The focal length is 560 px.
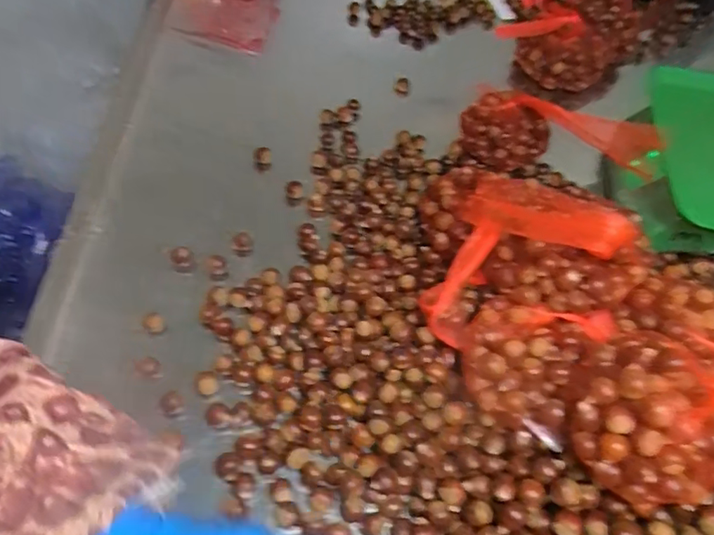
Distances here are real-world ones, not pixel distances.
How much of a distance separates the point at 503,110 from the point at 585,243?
0.30m

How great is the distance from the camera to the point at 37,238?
1.09 m

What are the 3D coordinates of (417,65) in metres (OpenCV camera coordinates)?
(0.110, -0.368, 1.013)

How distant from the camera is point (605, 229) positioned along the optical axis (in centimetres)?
47.6

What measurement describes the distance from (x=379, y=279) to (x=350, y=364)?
0.370 ft

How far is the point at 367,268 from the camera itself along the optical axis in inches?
25.02

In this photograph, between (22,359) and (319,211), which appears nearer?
(22,359)

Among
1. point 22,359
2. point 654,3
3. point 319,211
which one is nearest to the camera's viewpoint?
point 22,359

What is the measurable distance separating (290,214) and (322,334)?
0.20 m

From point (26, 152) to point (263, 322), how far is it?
0.88 meters

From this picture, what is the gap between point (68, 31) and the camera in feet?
3.60

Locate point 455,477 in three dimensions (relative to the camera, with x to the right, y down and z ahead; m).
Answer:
(0.087, 0.185, 0.490)

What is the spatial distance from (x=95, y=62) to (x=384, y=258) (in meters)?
0.84

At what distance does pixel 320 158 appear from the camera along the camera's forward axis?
72.0 centimetres

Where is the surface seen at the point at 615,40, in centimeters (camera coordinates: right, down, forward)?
(41.0, -36.0, 87.9)

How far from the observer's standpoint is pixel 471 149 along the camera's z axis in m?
0.75

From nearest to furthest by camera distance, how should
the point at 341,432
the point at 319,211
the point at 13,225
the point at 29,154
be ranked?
1. the point at 341,432
2. the point at 319,211
3. the point at 13,225
4. the point at 29,154

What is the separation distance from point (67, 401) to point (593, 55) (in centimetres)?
86.8

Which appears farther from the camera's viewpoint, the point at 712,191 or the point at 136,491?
the point at 712,191

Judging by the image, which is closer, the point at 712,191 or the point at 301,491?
the point at 301,491

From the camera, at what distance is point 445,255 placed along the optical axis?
61.9 centimetres

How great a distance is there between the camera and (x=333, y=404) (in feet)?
1.73

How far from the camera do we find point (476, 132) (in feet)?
2.42
